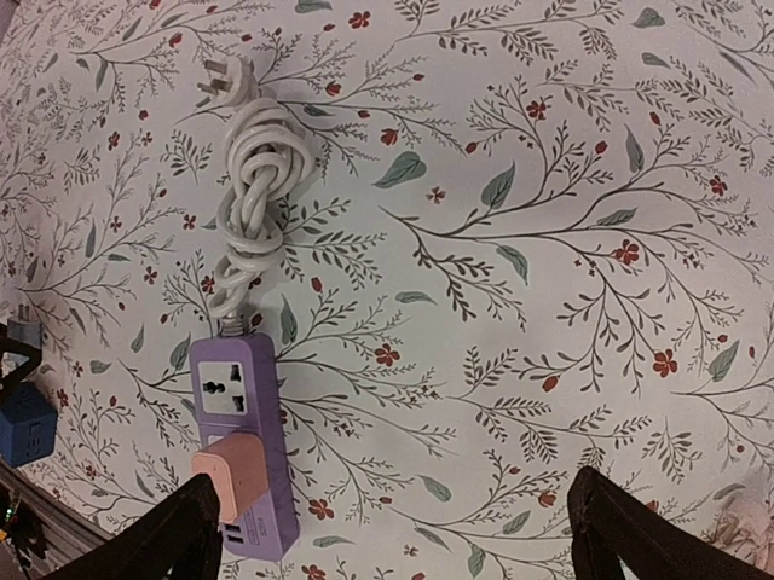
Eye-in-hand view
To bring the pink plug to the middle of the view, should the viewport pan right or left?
left

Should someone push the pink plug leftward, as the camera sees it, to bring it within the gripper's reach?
no

